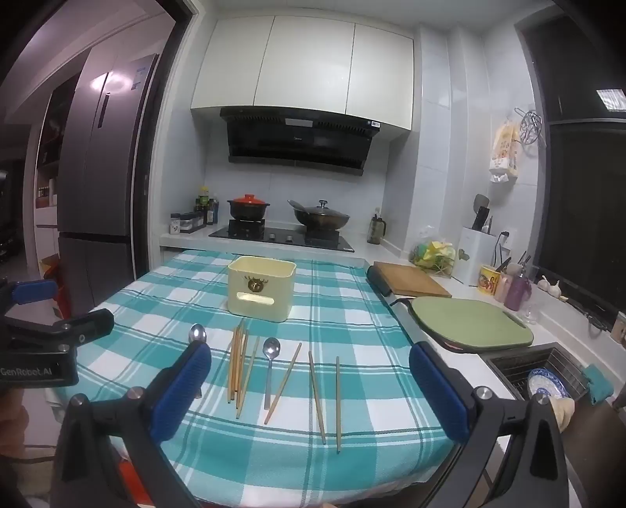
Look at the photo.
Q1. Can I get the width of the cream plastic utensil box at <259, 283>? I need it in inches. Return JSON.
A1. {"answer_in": 6.4}

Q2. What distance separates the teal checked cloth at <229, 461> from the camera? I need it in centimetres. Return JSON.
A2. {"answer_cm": 22.5}

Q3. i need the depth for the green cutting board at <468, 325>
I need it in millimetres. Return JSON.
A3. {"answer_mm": 505}

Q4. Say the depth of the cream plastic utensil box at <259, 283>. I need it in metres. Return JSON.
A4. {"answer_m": 0.559}

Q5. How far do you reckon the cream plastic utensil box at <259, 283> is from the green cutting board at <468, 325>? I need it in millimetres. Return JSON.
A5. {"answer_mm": 538}

